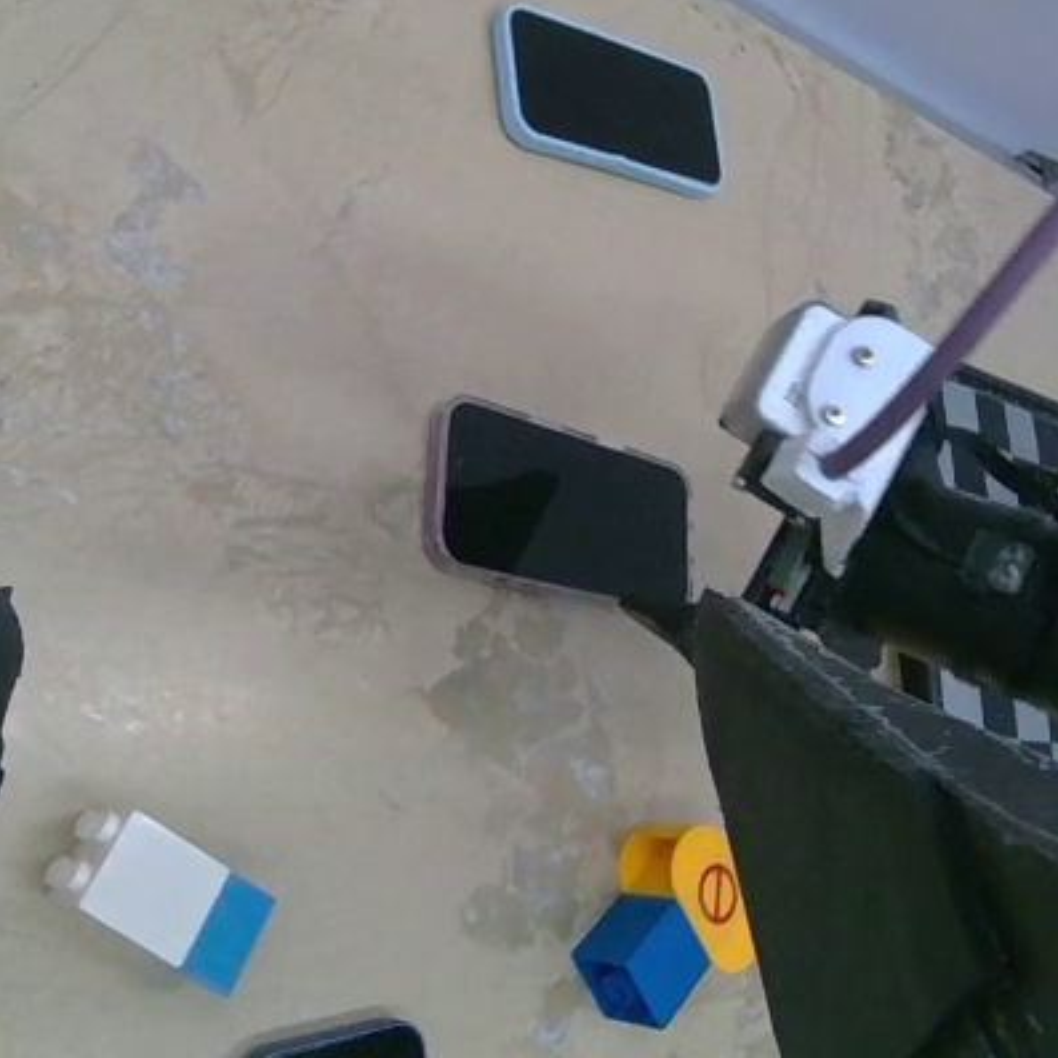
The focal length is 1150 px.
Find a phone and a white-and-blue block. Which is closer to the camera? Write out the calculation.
Phone: pixel (608, 105), depth ~ 59.5 cm
White-and-blue block: pixel (137, 878), depth ~ 34.0 cm
Depths: 34.0 < 59.5
Answer: white-and-blue block
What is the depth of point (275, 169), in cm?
47.3
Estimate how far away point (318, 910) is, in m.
0.41
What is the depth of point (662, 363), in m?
0.58
